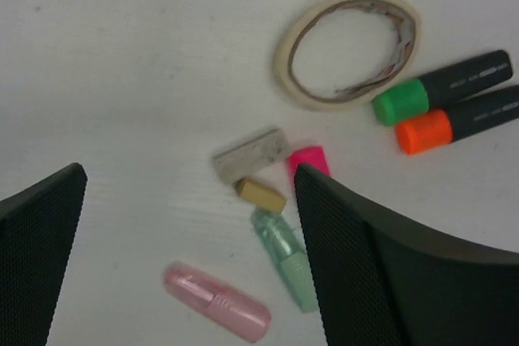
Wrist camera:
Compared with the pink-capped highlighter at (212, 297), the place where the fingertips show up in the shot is higher.
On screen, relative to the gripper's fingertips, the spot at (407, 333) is lower.
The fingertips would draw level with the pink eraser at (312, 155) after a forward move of 8 cm.
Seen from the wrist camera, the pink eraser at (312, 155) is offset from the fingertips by 8 cm to the right.
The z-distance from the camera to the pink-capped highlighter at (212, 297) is 28 cm.
